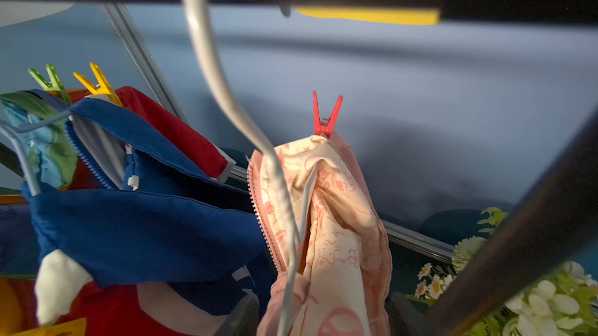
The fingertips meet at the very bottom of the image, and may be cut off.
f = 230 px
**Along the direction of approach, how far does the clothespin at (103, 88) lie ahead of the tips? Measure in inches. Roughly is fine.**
10 inches

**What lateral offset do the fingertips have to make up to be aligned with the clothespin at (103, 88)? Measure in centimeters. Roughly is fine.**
left 28 centimeters

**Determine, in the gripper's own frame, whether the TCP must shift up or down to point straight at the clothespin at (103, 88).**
up

